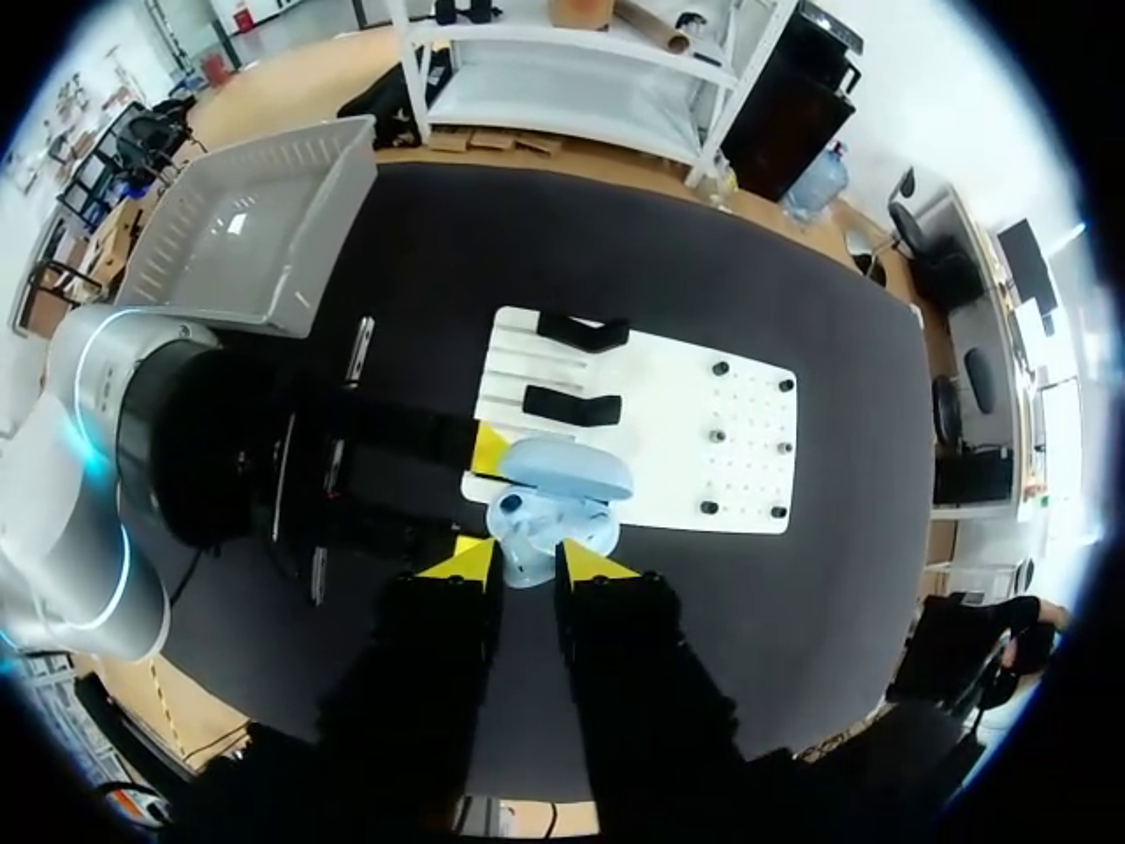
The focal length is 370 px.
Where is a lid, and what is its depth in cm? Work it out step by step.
Position in the image: (572, 470)
Endpoints: (502, 456), (632, 482)
Apparent size = sqrt((632 - 502)^2 + (482 - 456)^2) = 133 px
Real size: about 4.6 cm
Distance = focal length * real size / apparent size = 370 * 4.6 / 133 = 12.8 cm
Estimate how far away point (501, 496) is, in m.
0.13
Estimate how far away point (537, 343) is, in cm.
29.7
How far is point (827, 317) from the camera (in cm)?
33.8
